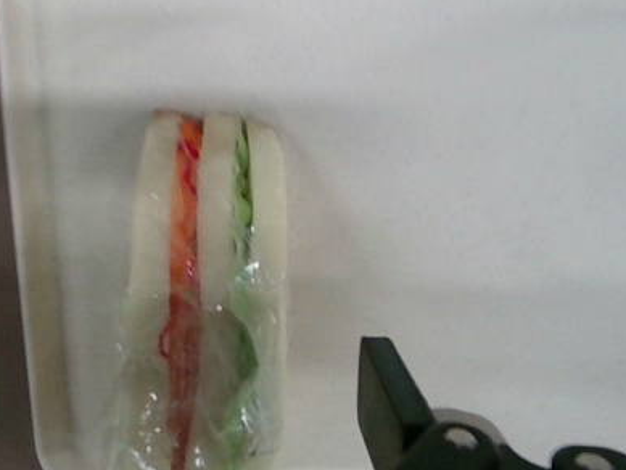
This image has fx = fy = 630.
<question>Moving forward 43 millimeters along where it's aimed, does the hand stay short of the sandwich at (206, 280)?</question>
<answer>No.</answer>
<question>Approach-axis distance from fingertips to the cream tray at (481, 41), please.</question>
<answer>Approx. 60 millimeters.</answer>
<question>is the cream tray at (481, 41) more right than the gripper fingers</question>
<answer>Yes.</answer>
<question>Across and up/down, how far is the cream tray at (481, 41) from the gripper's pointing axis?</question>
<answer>Right by 99 millimeters and up by 79 millimeters.</answer>
